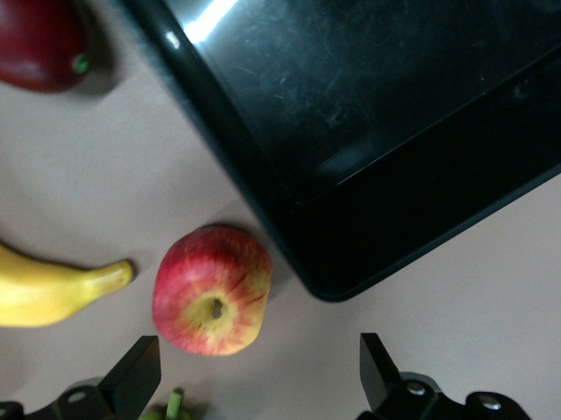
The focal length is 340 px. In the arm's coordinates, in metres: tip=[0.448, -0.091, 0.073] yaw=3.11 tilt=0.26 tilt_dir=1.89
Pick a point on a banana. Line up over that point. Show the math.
Banana: pixel (41, 292)
Spot straight below the gripper: (260, 318)
Gap right in the image ≈ -0.131 m
Gap up in the image ≈ 0.004 m
Image right, in the arm's axes = (cos(yaw), sin(yaw)) = (cos(3.11), sin(3.11)) = (-1.000, 0.032)
Image up, in the arm's axes = (-sin(yaw), cos(yaw)) = (-0.032, -1.000)
Move = gap right * image right + gap up * image up = -0.131 * (-1.000, 0.032) + 0.004 * (-0.032, -1.000) = (0.131, -0.008) m
Goal = tip + move = (0.448, -0.091) + (0.131, -0.008) = (0.579, -0.099) m
Distance to move = sqrt(0.131^2 + (-0.008)^2) = 0.131 m
Lined up to begin with (within 0.02 m)? 0.131 >= 0.02, so no
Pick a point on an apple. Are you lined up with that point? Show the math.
Apple: pixel (213, 280)
Spot straight below the gripper: (260, 318)
Gap right in the image ≈ -0.023 m
Gap up in the image ≈ 0.024 m
Image right, in the arm's axes = (cos(yaw), sin(yaw)) = (cos(3.11), sin(3.11)) = (-1.000, 0.032)
Image up, in the arm's axes = (-sin(yaw), cos(yaw)) = (-0.032, -1.000)
Move = gap right * image right + gap up * image up = -0.023 * (-1.000, 0.032) + 0.024 * (-0.032, -1.000) = (0.022, -0.025) m
Goal = tip + move = (0.448, -0.091) + (0.022, -0.025) = (0.470, -0.116) m
Distance to move = sqrt(0.022^2 + (-0.025)^2) = 0.033 m
Lined up (within 0.02 m)? 0.033 >= 0.02, so no
